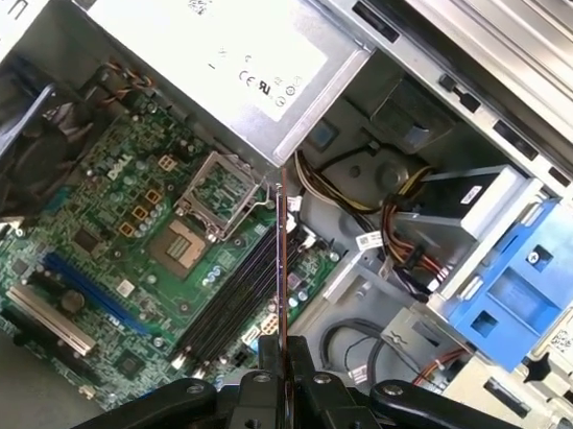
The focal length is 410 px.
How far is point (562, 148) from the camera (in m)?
0.200
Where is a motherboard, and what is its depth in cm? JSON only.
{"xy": [136, 285], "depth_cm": 36.3}
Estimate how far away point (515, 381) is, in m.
0.219
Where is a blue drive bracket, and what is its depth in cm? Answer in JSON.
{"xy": [530, 277], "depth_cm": 20.6}
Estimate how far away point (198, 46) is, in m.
0.213
